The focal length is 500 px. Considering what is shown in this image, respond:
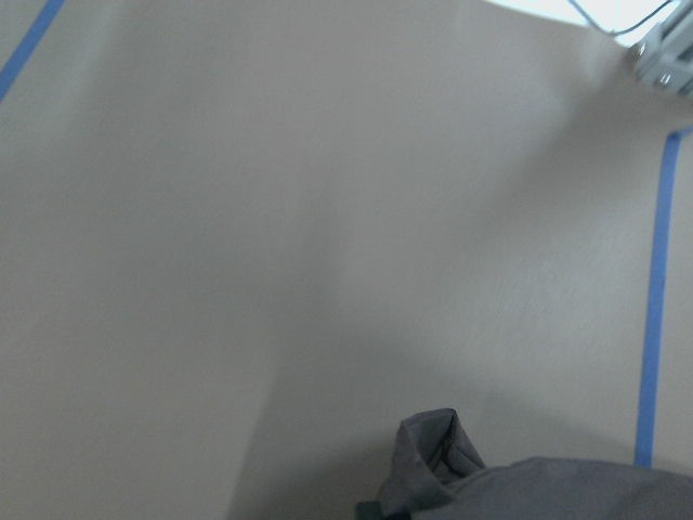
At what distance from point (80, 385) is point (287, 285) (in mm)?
112

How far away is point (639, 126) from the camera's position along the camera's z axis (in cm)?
33.4

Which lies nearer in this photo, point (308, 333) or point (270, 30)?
point (308, 333)

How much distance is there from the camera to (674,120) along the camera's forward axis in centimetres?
33.8

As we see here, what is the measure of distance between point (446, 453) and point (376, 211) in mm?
135

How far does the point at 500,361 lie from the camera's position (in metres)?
0.274

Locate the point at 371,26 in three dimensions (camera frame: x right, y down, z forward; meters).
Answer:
(0.016, -0.156, 0.332)

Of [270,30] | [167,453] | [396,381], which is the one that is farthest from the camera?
[270,30]

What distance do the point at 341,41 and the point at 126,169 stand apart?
15.7cm

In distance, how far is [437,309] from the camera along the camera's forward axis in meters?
0.279

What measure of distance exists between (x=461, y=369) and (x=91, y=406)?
18.7 cm

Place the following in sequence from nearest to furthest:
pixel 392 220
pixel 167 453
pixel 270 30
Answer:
pixel 167 453
pixel 392 220
pixel 270 30

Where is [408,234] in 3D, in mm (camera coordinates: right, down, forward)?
(36, -16, 290)

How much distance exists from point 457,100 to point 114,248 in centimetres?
22.4

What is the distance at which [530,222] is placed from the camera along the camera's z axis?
0.302 metres

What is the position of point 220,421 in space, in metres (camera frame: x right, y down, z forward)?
(-0.062, 0.078, 0.247)

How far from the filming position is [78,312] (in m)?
0.255

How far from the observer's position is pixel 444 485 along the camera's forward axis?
0.205 m

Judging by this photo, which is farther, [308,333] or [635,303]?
[635,303]

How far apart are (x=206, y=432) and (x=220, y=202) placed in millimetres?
123

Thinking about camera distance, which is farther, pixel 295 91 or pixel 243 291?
pixel 295 91

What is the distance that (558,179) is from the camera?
0.314 m

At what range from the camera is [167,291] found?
264 mm
